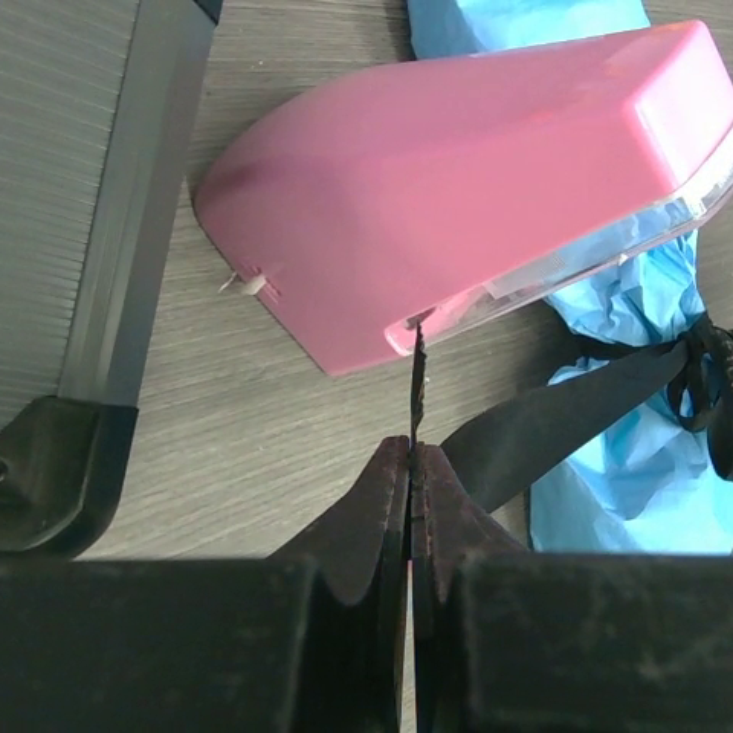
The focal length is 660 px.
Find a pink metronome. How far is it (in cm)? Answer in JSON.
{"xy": [402, 202], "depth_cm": 20.0}
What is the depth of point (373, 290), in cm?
24.2
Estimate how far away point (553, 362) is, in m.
0.403
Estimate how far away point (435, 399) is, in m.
0.355
